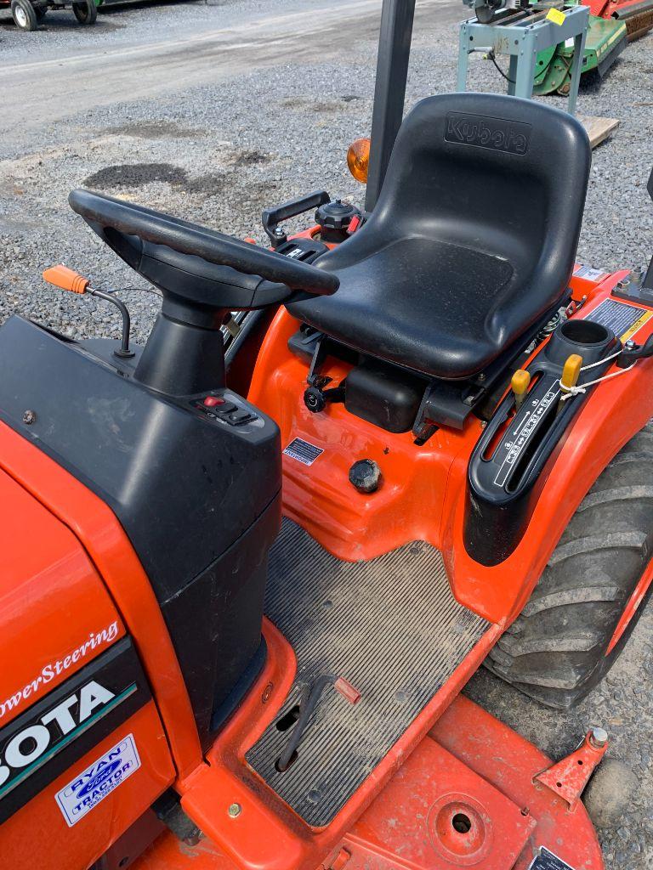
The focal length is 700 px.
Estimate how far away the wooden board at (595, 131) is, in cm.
569.5
